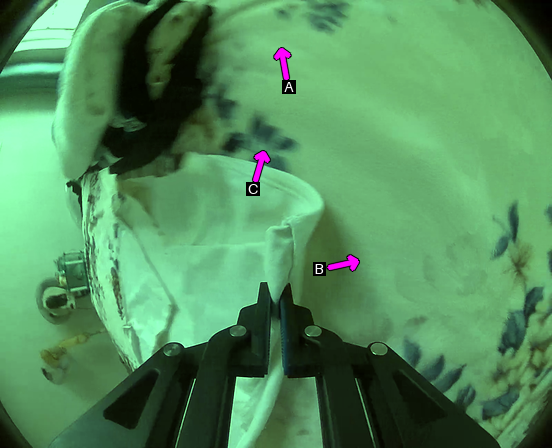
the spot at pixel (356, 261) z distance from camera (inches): 6
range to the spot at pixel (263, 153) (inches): 7
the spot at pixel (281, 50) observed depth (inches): 6
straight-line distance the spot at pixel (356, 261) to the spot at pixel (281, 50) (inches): 8
